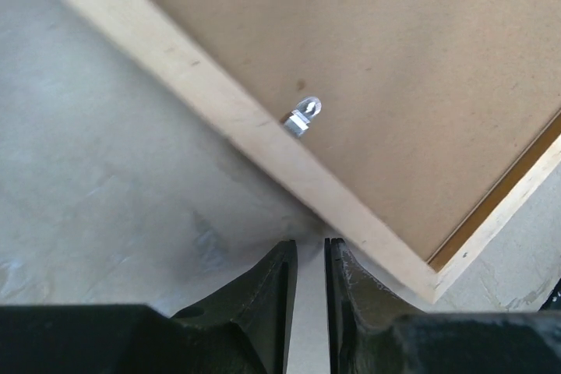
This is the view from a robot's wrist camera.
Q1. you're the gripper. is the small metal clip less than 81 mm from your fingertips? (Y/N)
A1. Y

